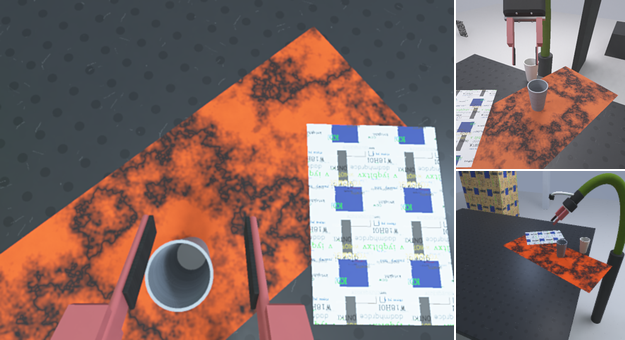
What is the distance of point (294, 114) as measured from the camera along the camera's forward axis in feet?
1.234

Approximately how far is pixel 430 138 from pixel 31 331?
0.660 metres

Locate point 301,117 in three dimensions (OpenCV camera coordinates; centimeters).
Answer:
(12.0, -8.6, 37.6)

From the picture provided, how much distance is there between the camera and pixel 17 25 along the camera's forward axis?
38.9 centimetres

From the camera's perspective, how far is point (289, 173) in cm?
36.1

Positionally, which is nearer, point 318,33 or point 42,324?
point 42,324

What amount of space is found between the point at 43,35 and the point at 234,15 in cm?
32.6

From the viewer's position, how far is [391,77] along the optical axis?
391 mm

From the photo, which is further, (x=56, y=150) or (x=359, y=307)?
(x=56, y=150)

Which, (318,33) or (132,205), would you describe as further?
(318,33)

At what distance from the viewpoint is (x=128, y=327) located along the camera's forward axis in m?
0.322

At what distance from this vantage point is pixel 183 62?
1.267 ft

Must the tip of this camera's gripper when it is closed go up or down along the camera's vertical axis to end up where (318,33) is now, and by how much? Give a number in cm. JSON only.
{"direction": "up", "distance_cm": 26.6}

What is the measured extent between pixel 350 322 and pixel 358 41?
448 mm

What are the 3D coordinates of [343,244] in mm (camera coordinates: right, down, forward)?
(173, 112, 346)

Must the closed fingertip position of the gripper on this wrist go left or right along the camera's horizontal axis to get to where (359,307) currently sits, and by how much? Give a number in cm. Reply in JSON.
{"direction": "right", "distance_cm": 20.6}

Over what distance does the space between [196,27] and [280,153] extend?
0.260 metres

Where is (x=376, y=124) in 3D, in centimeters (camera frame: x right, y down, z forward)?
(24.4, -7.5, 37.7)

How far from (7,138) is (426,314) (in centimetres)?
68.1

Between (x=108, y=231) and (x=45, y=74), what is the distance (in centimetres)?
27.7

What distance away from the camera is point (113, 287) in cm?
32.9

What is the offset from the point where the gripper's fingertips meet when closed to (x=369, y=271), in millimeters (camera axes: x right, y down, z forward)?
(224, 120, 213)

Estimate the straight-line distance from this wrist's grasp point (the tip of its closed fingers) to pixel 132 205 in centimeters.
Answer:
25.5

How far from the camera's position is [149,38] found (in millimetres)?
391

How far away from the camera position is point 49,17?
1.288ft
